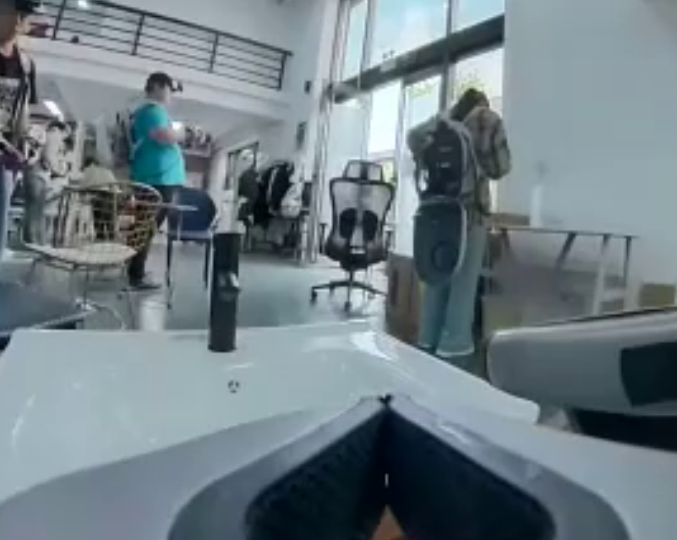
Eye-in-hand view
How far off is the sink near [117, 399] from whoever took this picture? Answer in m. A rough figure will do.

0.4m

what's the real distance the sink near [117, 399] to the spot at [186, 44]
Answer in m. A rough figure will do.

6.2m

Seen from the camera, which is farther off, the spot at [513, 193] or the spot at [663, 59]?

the spot at [513, 193]

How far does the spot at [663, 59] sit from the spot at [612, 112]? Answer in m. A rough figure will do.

0.5m

